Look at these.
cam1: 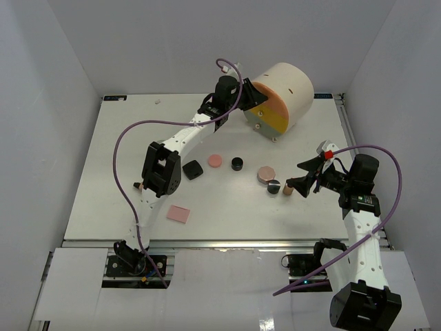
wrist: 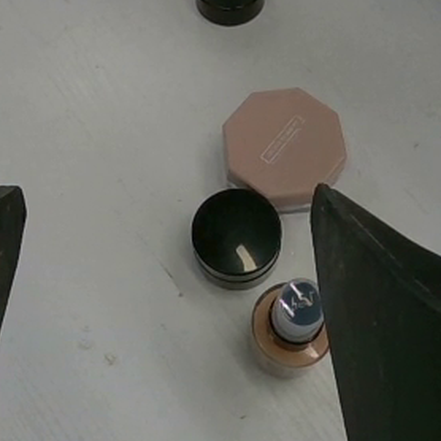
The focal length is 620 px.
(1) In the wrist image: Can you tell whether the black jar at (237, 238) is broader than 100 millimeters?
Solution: nope
